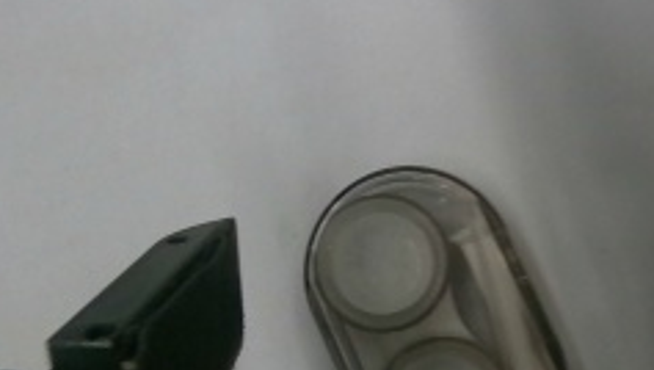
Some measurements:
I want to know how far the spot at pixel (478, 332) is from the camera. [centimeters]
Its depth is about 11.0 centimeters.
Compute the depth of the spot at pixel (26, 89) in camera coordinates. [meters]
The spot at pixel (26, 89) sits about 0.149 meters away.
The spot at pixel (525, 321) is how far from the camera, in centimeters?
Looks like 10.9 centimeters.
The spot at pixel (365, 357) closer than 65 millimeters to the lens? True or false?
False
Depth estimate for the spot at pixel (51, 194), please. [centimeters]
About 14.5 centimeters.
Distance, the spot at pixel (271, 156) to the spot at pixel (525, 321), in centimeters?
Estimated: 6.6 centimeters.
